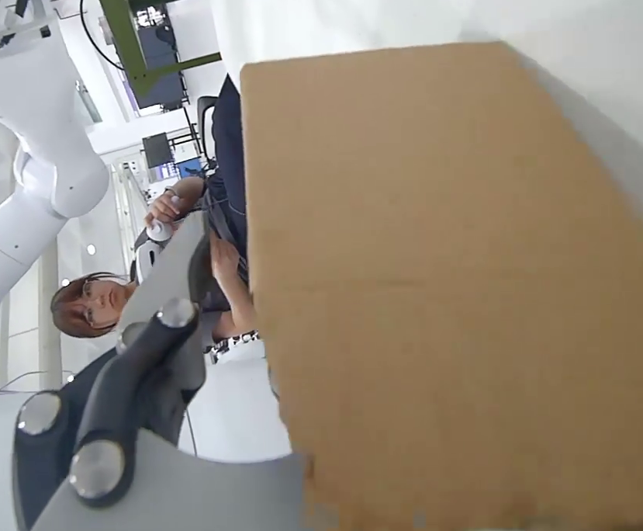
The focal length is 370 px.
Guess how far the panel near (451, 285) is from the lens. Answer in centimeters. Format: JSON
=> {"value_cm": 6.7}
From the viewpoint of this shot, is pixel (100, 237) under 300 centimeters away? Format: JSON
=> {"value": false}
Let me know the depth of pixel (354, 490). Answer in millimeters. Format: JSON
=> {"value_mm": 53}
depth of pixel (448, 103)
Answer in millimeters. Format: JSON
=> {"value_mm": 87}
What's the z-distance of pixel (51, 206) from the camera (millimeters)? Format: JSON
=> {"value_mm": 423}
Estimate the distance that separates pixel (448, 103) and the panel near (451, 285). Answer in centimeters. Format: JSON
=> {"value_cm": 4.6}
